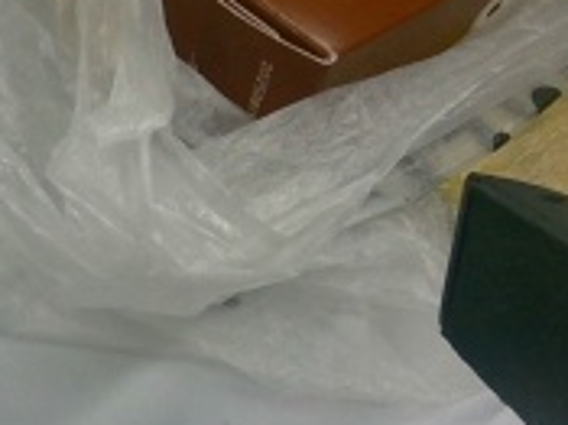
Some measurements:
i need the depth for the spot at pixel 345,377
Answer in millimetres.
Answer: About 160 millimeters.
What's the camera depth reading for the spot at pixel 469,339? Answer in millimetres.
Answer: About 96 millimeters.
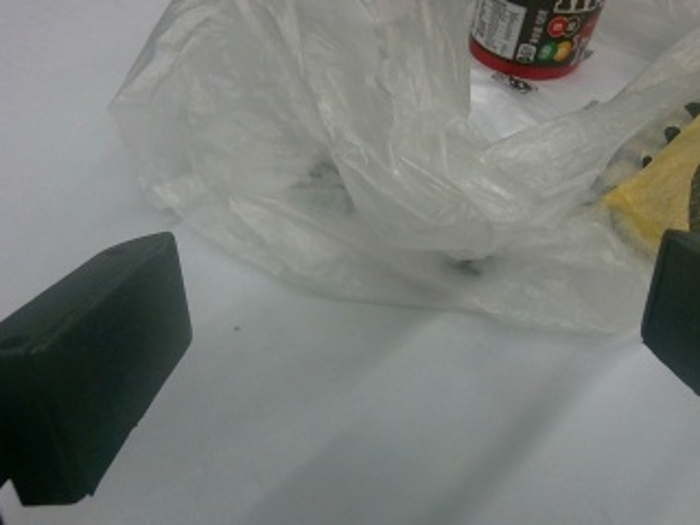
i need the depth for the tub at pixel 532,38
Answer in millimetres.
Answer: About 236 millimeters.
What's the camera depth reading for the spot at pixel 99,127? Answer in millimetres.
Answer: About 226 millimeters.
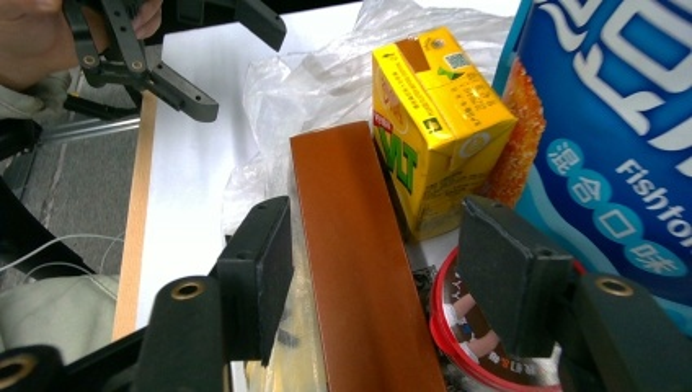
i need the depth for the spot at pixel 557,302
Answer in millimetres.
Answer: About 70 millimeters.
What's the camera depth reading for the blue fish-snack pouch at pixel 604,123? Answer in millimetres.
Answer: About 121 millimeters.
